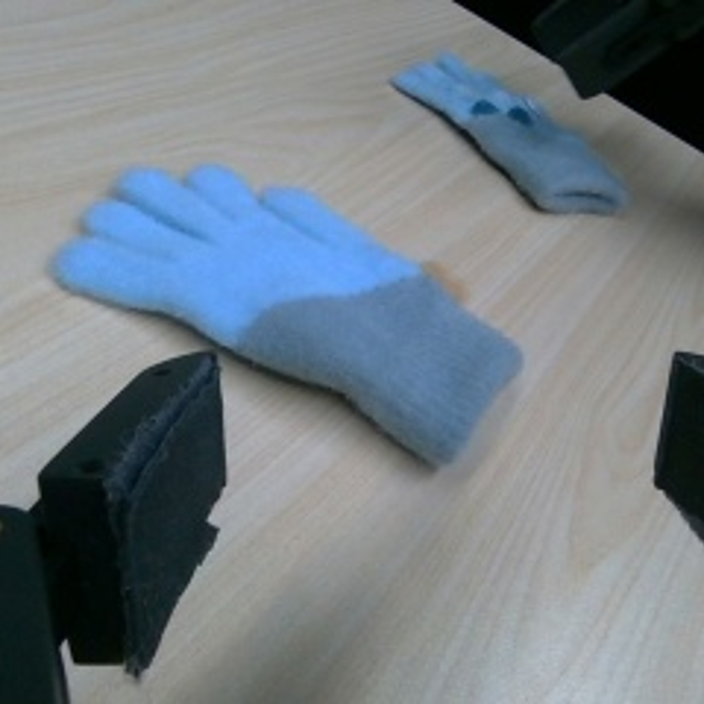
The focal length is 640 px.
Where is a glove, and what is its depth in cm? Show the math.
Pixel: (230, 259)
Endpoints: (107, 202), (499, 389)
Size in the image = sqrt((499 - 107)^2 + (389 - 202)^2) = 434 px
True size ≈ 13.0 cm
Depth = focal length * true size / size in the image = 640 * 13.0 / 434 = 19.2 cm
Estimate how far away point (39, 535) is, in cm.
6.4
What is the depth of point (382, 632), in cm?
13.9
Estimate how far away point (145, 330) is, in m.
0.173
